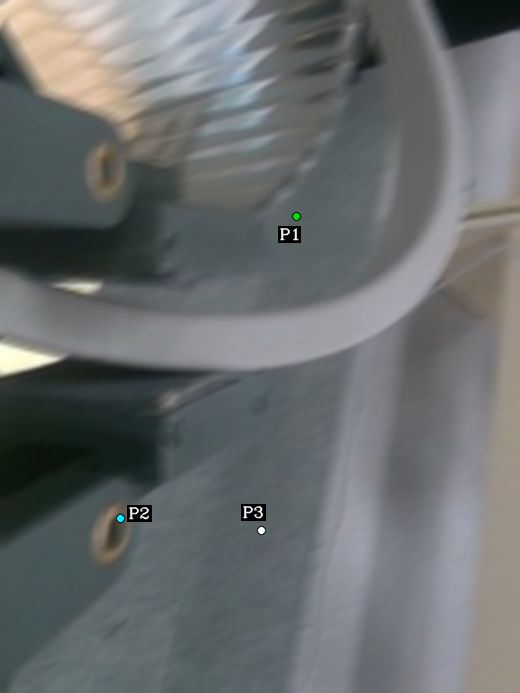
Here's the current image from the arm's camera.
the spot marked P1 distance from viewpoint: 1.51 m
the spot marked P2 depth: 0.07 m
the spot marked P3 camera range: 1.43 m
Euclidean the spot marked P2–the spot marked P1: 1.47 m
